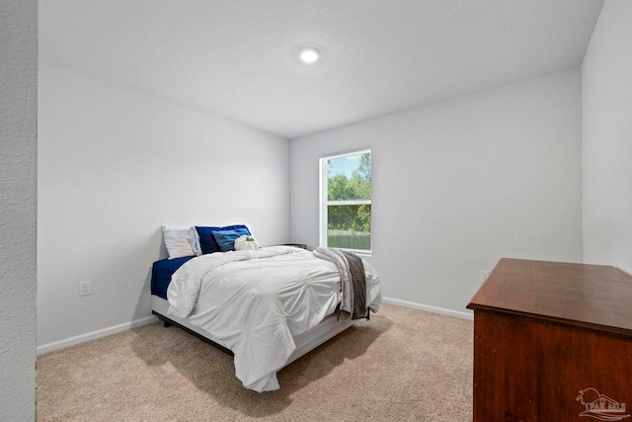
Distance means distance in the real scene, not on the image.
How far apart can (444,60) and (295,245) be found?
10.2 ft

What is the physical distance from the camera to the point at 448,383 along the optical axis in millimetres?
1860

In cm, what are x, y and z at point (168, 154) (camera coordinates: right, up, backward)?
(-168, 64, -313)

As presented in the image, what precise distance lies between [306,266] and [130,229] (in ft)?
6.24

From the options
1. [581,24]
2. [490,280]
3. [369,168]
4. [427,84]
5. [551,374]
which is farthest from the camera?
[369,168]

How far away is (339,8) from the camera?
176 cm

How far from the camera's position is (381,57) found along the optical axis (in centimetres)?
231

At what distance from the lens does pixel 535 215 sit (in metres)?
2.64

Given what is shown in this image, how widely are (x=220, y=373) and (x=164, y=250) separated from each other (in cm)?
163

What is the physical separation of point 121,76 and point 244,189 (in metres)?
1.83

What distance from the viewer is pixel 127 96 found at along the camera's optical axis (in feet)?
9.25

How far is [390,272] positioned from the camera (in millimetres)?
3547

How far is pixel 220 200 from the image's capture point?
3641 millimetres

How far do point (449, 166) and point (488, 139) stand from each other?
1.46 ft

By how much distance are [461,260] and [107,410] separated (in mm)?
3219

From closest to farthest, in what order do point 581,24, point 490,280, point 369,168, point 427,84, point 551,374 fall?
point 551,374
point 490,280
point 581,24
point 427,84
point 369,168

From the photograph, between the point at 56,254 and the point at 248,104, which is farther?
the point at 248,104

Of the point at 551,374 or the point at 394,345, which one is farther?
the point at 394,345

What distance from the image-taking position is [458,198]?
3.06 metres

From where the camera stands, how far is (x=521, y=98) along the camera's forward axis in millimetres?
2703

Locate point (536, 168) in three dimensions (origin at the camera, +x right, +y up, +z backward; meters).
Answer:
(2.11, 0.41, -2.64)

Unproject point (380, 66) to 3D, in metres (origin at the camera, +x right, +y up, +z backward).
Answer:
(0.57, 1.28, -2.45)

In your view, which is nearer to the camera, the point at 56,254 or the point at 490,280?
the point at 490,280
